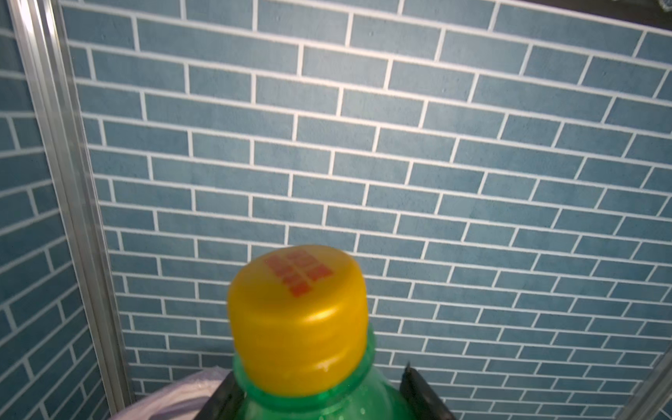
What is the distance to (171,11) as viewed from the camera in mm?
342

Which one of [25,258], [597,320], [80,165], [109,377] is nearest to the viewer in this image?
[25,258]

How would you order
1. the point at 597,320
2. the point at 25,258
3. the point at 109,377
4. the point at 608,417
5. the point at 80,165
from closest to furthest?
the point at 25,258 < the point at 80,165 < the point at 109,377 < the point at 597,320 < the point at 608,417

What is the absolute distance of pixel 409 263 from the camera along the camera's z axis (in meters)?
0.49

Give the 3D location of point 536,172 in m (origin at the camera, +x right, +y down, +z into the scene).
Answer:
(0.330, -0.056, 0.456)

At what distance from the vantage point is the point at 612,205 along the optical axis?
0.49m

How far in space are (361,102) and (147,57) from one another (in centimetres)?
29.8

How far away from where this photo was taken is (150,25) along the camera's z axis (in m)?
0.34

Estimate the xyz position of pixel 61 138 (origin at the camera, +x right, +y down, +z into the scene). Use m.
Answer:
(-0.385, -0.095, 0.350)

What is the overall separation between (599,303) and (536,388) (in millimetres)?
237

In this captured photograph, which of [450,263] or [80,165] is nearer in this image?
[80,165]

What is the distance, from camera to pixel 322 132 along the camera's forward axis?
0.41m

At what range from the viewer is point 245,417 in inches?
2.71

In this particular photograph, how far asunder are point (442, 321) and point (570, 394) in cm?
42.6

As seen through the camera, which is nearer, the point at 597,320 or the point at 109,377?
the point at 109,377

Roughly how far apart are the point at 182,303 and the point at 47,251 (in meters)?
0.21

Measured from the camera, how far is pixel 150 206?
0.41 m

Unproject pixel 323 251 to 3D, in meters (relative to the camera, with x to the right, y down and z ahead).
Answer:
(-0.004, 0.012, 0.075)

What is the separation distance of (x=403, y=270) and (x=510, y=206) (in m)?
0.21

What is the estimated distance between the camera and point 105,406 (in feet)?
1.57

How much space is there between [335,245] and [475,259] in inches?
10.44

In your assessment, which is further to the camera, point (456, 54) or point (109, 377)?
point (109, 377)

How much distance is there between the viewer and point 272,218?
0.44 m
